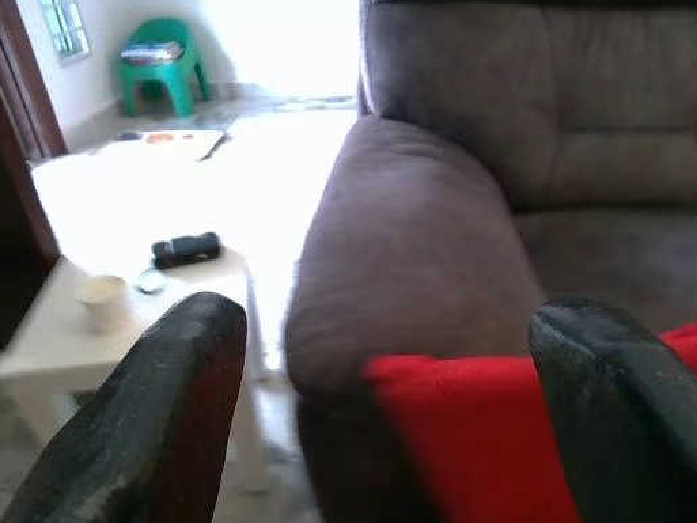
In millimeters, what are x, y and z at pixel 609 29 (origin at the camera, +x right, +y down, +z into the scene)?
(394, -351, 834)

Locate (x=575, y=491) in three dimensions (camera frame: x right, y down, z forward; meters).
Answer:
(0.035, 0.036, 0.083)

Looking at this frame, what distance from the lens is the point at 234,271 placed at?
897 millimetres

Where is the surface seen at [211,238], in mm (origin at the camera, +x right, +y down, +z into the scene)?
(-235, -40, 937)

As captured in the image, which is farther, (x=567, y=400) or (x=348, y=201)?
(x=348, y=201)

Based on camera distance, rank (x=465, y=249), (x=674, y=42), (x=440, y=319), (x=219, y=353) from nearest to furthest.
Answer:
(x=219, y=353), (x=440, y=319), (x=465, y=249), (x=674, y=42)

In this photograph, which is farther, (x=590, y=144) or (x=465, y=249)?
(x=590, y=144)

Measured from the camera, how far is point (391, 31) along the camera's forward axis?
865 mm

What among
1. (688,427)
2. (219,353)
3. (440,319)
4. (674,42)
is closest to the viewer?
(688,427)

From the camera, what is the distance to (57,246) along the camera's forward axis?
3.065 ft

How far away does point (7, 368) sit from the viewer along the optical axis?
718mm

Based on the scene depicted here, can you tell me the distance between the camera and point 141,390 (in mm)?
66

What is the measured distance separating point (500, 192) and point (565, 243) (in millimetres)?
133

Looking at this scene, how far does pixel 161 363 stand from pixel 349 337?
1.275 feet

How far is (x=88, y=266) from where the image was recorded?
2.964 feet

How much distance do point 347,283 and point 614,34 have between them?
633 mm

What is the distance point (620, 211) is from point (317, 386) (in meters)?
0.64

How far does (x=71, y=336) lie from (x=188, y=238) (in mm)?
253

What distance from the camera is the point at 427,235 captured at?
0.59 m

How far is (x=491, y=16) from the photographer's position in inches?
33.11

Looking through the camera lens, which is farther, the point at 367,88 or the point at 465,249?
the point at 367,88

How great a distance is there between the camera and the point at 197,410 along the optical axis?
0.229 feet

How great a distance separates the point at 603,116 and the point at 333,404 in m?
0.66
